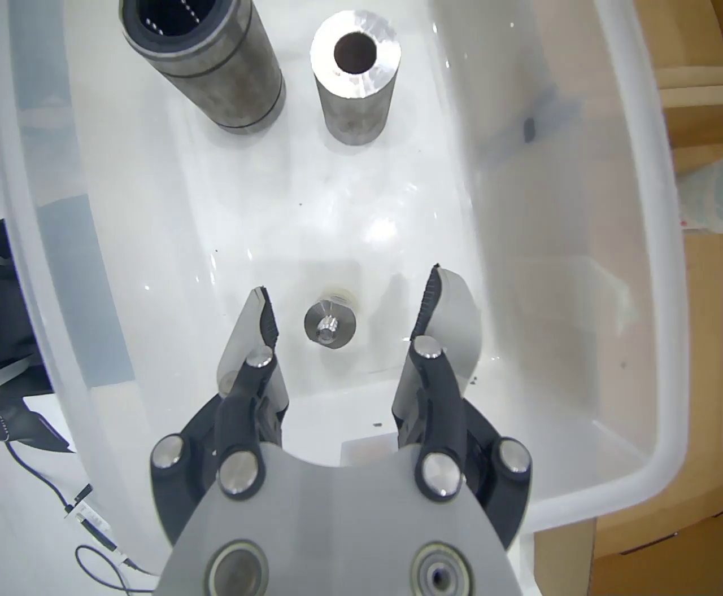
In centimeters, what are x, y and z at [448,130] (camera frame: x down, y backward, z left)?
(-9.3, -15.6, -5.8)

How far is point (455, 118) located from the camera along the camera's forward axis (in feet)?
0.51

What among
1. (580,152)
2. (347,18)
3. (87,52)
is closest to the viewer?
(580,152)

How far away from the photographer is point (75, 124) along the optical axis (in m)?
0.16

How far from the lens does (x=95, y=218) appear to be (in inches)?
6.57

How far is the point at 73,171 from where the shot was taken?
0.535ft

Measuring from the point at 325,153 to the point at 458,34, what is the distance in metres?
0.10

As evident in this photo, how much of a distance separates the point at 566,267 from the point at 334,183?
0.416 feet

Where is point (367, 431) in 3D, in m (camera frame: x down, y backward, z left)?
(0.099, -0.180, -0.011)

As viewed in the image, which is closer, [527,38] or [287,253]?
[527,38]

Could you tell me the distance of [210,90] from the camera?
0.12m

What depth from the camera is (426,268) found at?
0.547 feet

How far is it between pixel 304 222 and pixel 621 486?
0.18 m

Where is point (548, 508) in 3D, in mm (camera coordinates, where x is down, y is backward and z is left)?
(77, -85, -68)

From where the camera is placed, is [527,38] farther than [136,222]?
No

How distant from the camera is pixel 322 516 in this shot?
0.164ft

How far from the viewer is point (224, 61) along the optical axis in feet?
0.34

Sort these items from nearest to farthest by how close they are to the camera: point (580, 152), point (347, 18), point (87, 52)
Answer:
point (580, 152) < point (347, 18) < point (87, 52)

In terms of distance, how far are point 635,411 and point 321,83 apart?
0.570 feet

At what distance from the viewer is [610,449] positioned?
91 mm

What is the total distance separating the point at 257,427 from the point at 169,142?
179mm

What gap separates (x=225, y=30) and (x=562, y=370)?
0.20 m
